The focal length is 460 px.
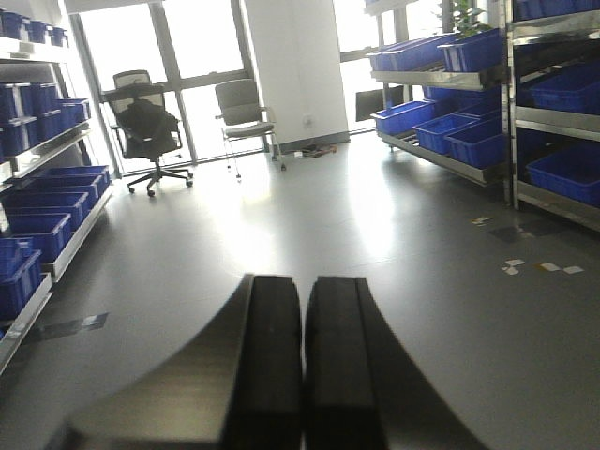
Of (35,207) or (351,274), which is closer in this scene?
(351,274)

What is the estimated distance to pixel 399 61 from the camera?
3496 mm

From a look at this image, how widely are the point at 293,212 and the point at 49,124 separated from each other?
1.573 meters

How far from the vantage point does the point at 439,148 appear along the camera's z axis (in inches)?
122.33

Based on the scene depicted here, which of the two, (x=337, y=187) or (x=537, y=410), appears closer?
(x=537, y=410)

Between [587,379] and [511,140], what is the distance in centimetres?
145.2

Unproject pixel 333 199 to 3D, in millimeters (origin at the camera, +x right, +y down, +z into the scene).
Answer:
(306, -30, 3298)

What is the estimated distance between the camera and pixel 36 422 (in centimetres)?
154.5

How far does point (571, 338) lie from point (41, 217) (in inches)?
99.72

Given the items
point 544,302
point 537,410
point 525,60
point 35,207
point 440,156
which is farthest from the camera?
point 440,156

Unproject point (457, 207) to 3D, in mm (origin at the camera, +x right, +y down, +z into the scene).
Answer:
(990, 25, 2761)

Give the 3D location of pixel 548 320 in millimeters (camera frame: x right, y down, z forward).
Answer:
(898, 406, 1622)

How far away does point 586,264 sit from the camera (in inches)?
75.46

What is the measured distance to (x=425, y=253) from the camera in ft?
7.411

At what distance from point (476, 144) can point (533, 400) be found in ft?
5.364

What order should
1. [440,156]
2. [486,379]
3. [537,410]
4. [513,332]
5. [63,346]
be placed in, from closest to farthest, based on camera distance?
[537,410]
[486,379]
[513,332]
[63,346]
[440,156]

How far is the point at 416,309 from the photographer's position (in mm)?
1813

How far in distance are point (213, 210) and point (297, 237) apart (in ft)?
3.354

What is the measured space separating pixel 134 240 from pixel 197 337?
10.588ft

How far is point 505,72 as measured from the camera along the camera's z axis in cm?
240.5

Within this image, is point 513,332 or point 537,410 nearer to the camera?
point 537,410

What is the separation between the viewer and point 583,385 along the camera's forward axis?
4.319 feet

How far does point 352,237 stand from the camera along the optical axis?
258.8 cm
